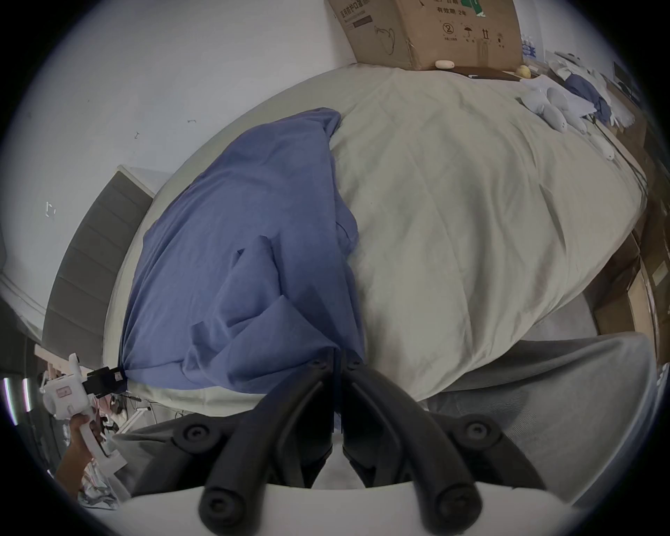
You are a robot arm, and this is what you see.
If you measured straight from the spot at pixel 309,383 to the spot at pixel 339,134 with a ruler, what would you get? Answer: About 0.291 m.
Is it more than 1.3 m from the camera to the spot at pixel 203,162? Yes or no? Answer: no
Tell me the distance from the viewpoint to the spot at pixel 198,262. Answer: Estimated at 0.222 m.
